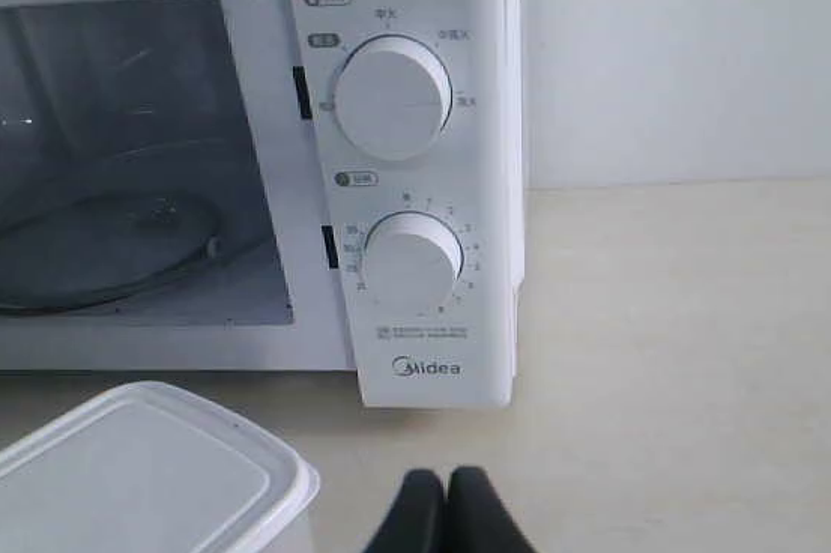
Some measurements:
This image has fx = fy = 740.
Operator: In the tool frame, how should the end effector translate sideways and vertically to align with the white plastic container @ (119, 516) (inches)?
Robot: Shift 4.9 inches to the left and 3.9 inches down.
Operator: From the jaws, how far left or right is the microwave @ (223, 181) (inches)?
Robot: Probably 6.0 inches to the left.
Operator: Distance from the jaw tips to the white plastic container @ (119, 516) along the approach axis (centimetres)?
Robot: About 14.4 centimetres.
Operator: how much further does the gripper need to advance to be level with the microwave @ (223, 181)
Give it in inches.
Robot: The microwave @ (223, 181): 16.6 inches.
